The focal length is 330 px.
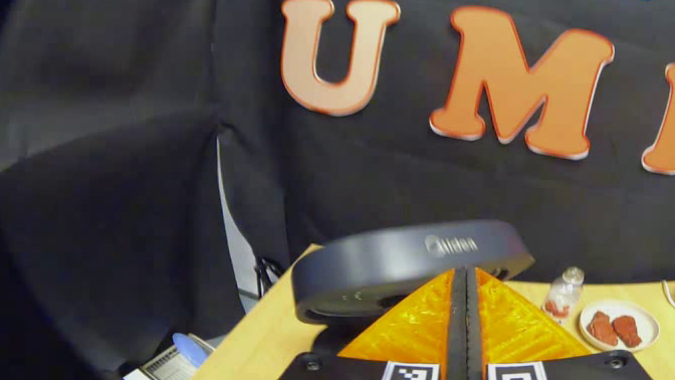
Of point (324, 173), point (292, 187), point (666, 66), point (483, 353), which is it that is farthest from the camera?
point (292, 187)

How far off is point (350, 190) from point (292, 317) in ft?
1.259

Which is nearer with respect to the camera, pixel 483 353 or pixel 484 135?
pixel 483 353

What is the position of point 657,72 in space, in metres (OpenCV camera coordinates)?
(0.642, -0.258, 0.367)

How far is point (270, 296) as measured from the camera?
0.686 metres

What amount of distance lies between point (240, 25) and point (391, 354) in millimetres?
903

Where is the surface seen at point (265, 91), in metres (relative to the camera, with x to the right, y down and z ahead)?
(-0.212, -0.285, 0.835)

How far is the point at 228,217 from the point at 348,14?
2.660 ft

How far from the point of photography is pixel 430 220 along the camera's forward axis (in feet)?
2.445

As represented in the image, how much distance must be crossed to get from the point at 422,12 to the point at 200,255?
3.238 ft

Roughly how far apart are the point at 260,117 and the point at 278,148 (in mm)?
112

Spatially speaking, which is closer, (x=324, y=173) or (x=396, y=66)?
(x=396, y=66)

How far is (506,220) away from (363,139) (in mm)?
396

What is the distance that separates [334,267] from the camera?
0.184 meters

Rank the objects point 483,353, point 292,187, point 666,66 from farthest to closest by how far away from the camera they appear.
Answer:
point 292,187
point 666,66
point 483,353

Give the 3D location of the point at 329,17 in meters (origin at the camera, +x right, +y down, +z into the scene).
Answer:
(-0.047, -0.428, 0.635)

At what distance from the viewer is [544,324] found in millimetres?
89

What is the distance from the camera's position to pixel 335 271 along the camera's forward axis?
182 mm

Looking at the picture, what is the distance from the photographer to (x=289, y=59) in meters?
0.730

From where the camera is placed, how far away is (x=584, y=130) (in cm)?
49.7

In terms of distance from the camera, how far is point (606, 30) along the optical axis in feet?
1.277

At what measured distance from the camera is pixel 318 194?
89.2 cm
